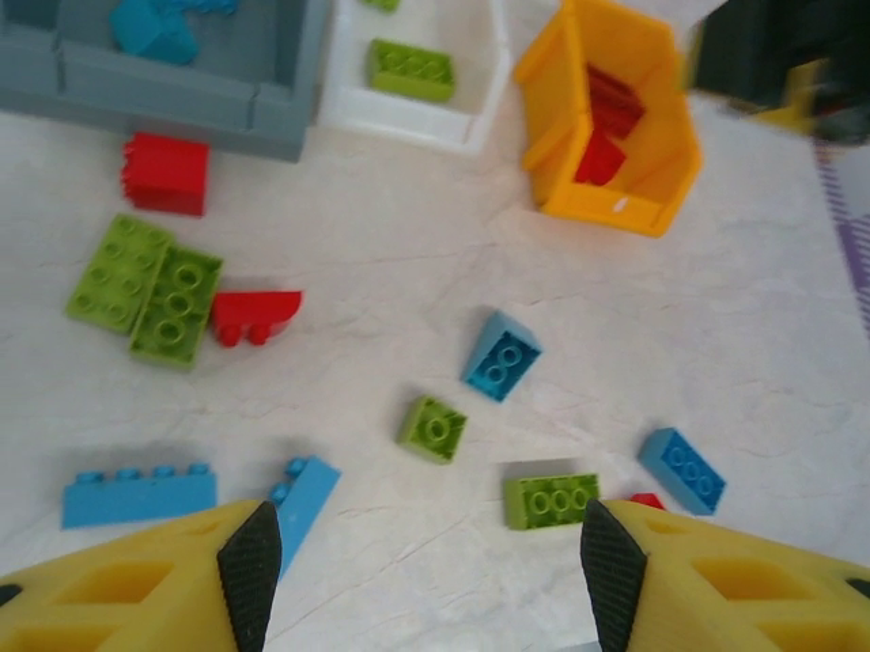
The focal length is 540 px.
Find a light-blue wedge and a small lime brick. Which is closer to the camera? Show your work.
Light-blue wedge: pixel (306, 493), depth ≈ 27.3 cm
Small lime brick: pixel (435, 428), depth ≈ 33.0 cm
Depths: 27.3 < 33.0
Closer: light-blue wedge
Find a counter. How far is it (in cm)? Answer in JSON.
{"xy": [761, 341], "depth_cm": 50.9}
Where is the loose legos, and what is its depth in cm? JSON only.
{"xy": [502, 356], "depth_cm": 35.2}
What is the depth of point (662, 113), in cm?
44.6
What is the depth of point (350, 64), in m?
0.396
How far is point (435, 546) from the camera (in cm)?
32.4
